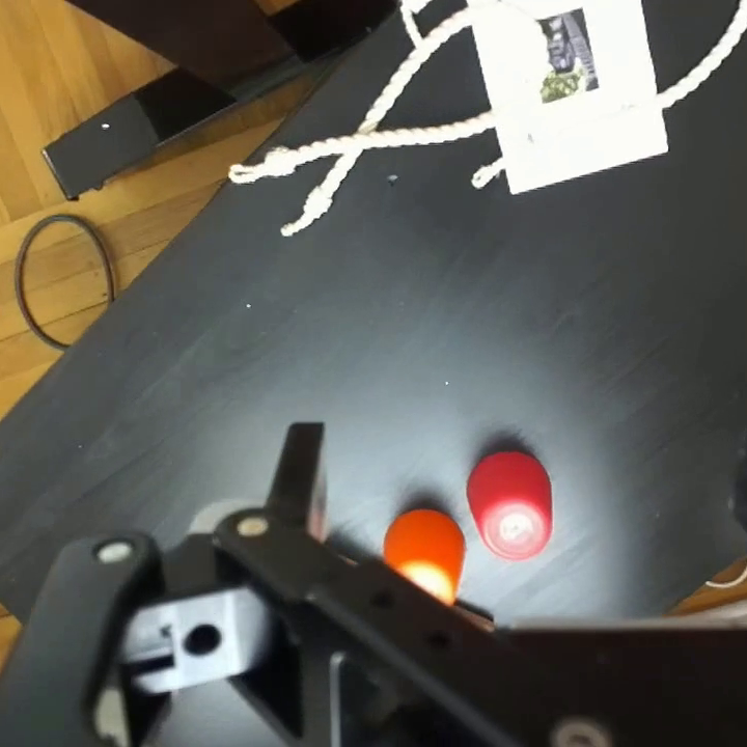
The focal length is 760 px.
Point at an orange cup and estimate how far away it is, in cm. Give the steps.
Position in the image: (423, 537)
Edges: (390, 525), (462, 569)
Size in pixels = √((462 − 390)² + (569 − 525)²) = 84 px
Physical size ≈ 7.5 cm
Distance = focal length × physical size ÷ size in pixels = 760 × 7.5 ÷ 84 = 67.9 cm
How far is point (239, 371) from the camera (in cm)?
68.4
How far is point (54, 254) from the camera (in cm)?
115.1
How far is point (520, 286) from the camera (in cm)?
64.8
